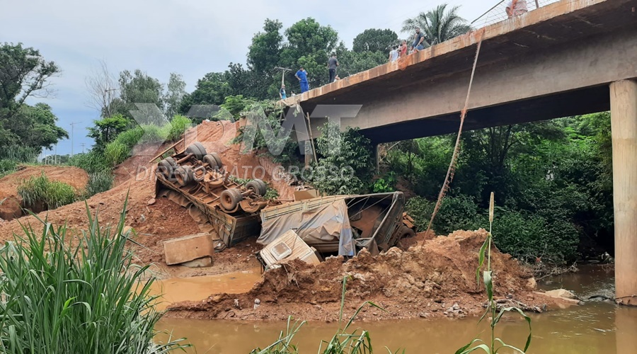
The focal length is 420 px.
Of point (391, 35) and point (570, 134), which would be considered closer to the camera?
point (570, 134)

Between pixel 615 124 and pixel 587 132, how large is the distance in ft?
44.1

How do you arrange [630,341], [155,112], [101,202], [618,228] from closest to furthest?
[630,341] → [618,228] → [101,202] → [155,112]

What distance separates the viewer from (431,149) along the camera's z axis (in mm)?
19625

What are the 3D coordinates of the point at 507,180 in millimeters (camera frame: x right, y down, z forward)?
(7136, 147, 15711)

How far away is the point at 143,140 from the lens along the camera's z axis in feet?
73.0

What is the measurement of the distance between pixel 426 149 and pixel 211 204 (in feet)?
36.9

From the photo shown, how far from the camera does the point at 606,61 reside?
805 centimetres

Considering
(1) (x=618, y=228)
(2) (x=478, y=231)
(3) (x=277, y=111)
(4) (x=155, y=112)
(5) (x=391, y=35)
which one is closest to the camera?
(1) (x=618, y=228)

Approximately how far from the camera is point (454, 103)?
11.2 m

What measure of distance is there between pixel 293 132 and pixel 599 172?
36.5 ft

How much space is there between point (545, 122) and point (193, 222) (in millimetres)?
13760

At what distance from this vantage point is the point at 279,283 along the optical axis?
288 inches

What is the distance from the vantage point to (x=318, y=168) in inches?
606

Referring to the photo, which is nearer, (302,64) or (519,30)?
(519,30)

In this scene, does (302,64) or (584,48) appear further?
(302,64)

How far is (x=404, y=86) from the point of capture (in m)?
12.7

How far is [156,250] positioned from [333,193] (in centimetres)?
628

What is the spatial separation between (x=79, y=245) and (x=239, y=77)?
3560 cm

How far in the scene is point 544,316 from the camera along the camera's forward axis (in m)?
6.91

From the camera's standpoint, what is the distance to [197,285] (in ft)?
30.0

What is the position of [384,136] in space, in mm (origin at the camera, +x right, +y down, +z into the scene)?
(2694, -1628, 16906)

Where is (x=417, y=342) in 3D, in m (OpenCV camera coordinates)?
(1.39, 2.33, 5.85)
